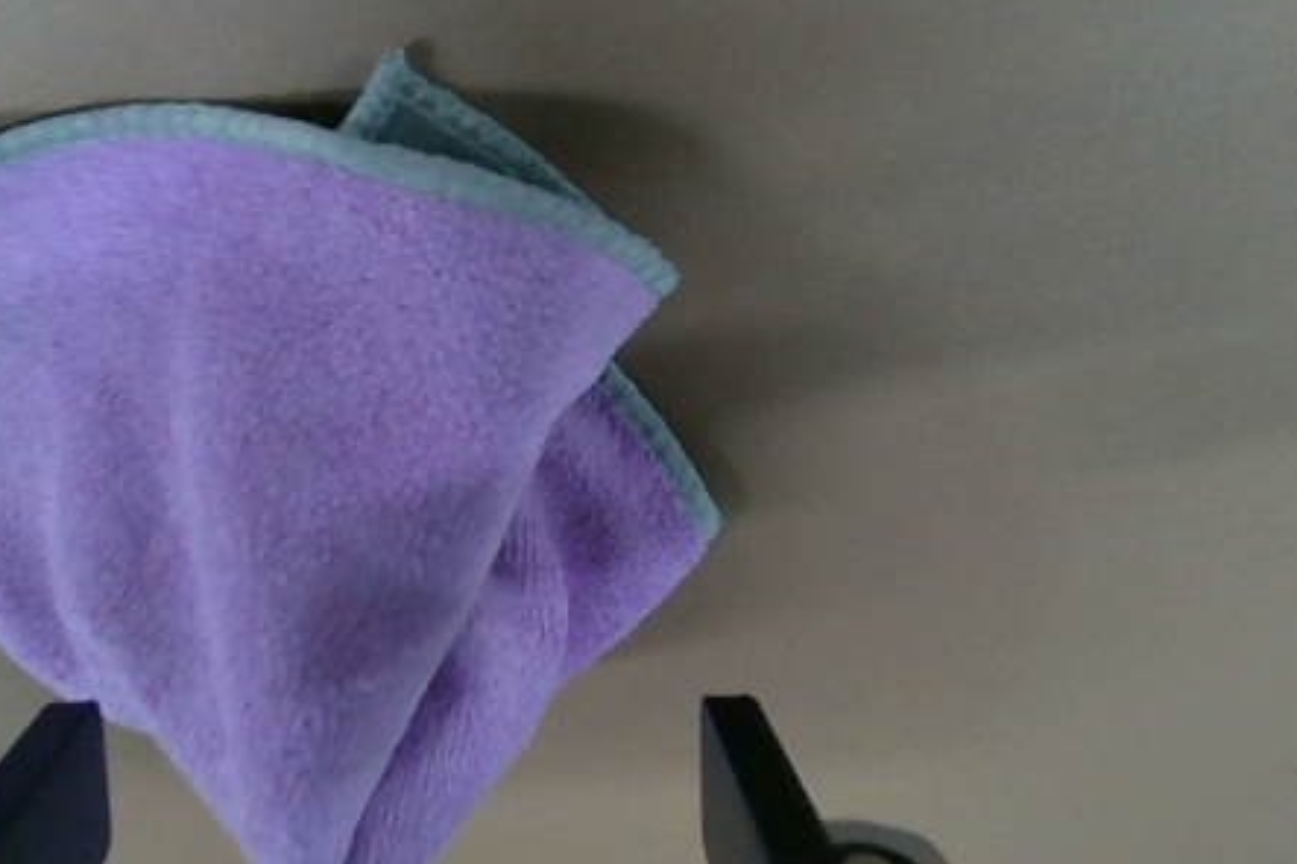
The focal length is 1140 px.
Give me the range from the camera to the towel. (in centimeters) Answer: It's 18.4 cm away.
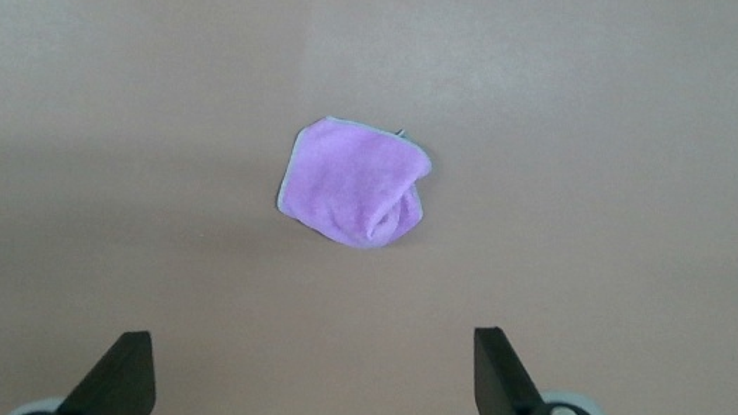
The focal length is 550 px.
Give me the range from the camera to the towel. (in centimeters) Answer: It's 62.6 cm away.
